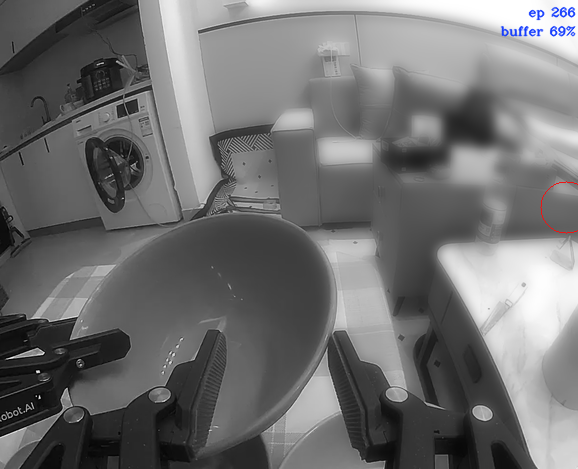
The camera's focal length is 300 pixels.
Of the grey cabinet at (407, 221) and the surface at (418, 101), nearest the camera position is the grey cabinet at (407, 221).
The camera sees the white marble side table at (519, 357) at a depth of 0.4 meters.
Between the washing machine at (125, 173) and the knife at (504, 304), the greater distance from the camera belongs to the washing machine.
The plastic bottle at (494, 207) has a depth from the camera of 0.6 meters.
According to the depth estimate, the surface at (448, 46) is 1.5 meters from the camera.
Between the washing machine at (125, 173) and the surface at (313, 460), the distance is 1.7 meters.
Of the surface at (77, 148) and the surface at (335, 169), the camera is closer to the surface at (335, 169).
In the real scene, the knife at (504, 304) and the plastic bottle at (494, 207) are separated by 0.2 meters, point to point.
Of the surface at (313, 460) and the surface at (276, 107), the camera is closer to the surface at (313, 460).
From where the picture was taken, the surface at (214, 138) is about 2.0 meters away.
